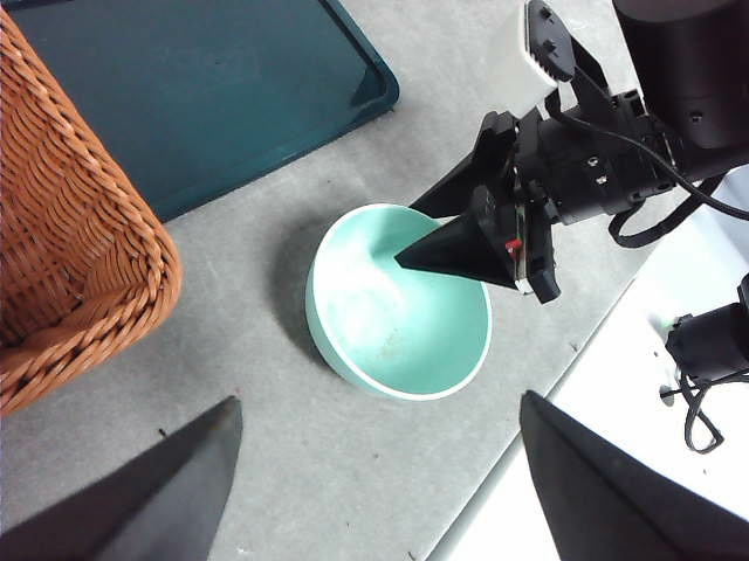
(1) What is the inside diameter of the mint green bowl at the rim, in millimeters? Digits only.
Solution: 116
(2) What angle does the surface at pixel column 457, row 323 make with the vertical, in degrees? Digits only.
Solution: 26
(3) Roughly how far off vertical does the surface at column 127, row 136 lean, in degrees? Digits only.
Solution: 89
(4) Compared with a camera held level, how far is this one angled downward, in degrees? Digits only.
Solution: 54
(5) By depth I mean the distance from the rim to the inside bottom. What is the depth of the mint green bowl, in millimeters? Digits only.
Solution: 51
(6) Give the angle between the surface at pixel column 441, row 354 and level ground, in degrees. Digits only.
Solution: 57
